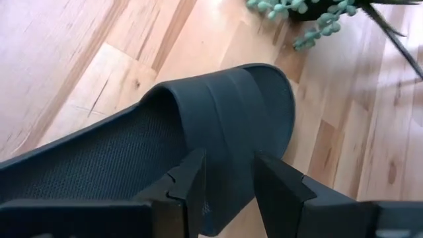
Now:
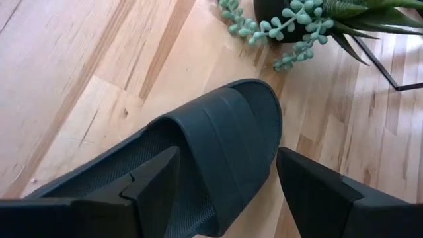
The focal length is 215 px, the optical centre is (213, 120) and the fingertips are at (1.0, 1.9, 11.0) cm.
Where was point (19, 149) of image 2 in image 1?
[24, 115]
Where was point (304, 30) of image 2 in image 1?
[330, 1]
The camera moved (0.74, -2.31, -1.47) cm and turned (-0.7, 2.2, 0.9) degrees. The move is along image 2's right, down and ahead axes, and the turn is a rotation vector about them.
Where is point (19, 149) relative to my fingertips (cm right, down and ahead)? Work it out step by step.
Same point in image 1: (24, 115)
Lens distortion: small
Without the rotation = (24, 115) rotated by (0.7, -2.2, -0.9) degrees = (9, 115)
Parallax in y = 115 - 149 = -34 px
Pixels from centre = 115 - 120 = -5 px
Depth = (focal length * move down - pixels from centre * move ahead) / parallax = (215 * (-2.31) - (-5) * (-1.47)) / (-34) = (-496.65 - 7.35) / (-34) = -504 / (-34) = 14.8 cm
Right of the camera = (x - centre x) * depth / focal length = (19 - 213) * 14.8 / 215 = -13.4 cm
Down from the camera = (y - centre y) * depth / focal length = (149 - 120) * 14.8 / 215 = 2.0 cm
Offset = (right, down, depth) - fingertips = (-13.4, 2.0, 14.8) - (1.0, 1.9, 11.0) = (-14.4, 0.1, 3.8) cm
Between the fingers? no
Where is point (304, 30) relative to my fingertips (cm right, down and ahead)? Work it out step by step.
Same point in image 1: (330, 1)
Lens distortion: small
Without the rotation = (330, 1) rotated by (0.7, -2.2, -0.9) degrees = (318, -2)
Parallax in y = -2 - 30 = -32 px
Pixels from centre = -2 - 120 = -122 px
Depth = (focal length * move down - pixels from centre * move ahead) / parallax = (215 * (-2.31) - (-122) * (-1.47)) / (-32) = (-496.65 - 179.34) / (-32) = -675.99 / (-32) = 21.1 cm
Right of the camera ≈ 9.1 cm
Down from the camera ≈ -8.9 cm
Offset = (right, down, depth) - fingertips = (9.1, -8.9, 21.1) - (1.0, 1.9, 11.0) = (8.1, -10.8, 10.1) cm
Between the fingers? no
